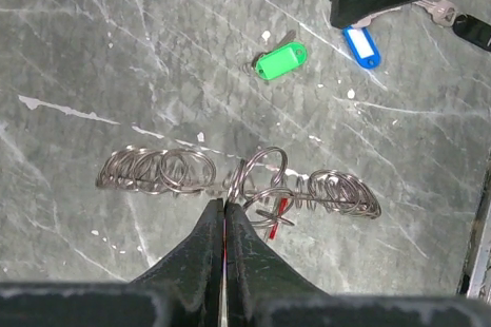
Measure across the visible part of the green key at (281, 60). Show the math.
Physical span ≈ 4.7 cm
Edge pixels: (258, 72), (305, 49)
Span in pixels = √((305 - 258)² + (72 - 49)²) = 52 px
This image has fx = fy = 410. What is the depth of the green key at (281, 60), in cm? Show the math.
Distance = focal length · physical span / span in pixels = 410 · 4.7 / 52 = 37.1 cm
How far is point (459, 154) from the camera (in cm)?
36.9
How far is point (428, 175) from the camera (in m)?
0.368
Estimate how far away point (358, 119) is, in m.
0.373
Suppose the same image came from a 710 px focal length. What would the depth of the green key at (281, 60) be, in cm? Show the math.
Distance = focal length · physical span / span in pixels = 710 · 4.7 / 52 = 64.2 cm
